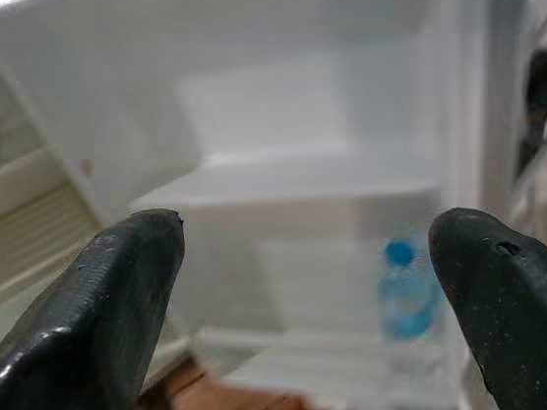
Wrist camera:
**So which is further, the spot at [55, 140] or the spot at [140, 181]?**
spot at [140, 181]

**What depth would a depth sensor at the camera report for the bottle at [404, 290] (millimetres)? No need to be exact. Number only.**
433

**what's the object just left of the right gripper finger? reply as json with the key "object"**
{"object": "bottle"}

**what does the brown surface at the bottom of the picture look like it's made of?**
it looks like it's made of wood.

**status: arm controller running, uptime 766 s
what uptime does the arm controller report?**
766 s

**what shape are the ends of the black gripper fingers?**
their ends are rounded.

